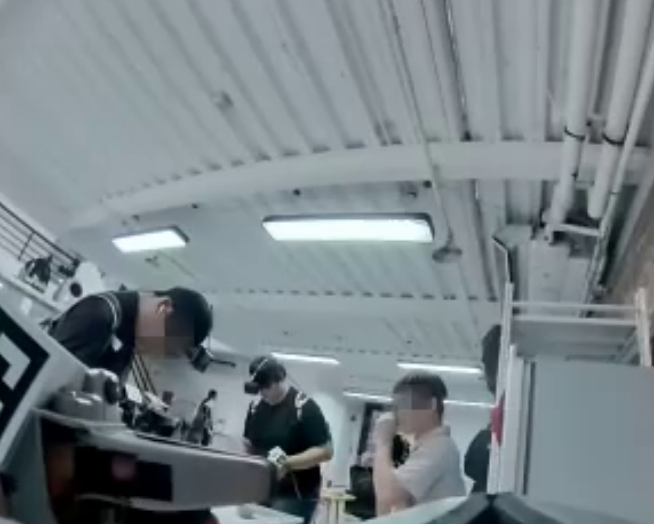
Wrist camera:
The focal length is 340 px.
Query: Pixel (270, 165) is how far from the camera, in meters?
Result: 2.63
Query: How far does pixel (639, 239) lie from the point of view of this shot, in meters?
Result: 1.27
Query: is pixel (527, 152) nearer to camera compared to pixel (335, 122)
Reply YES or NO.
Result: YES
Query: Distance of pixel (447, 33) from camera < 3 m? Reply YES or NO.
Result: YES
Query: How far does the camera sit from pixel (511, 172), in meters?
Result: 1.71
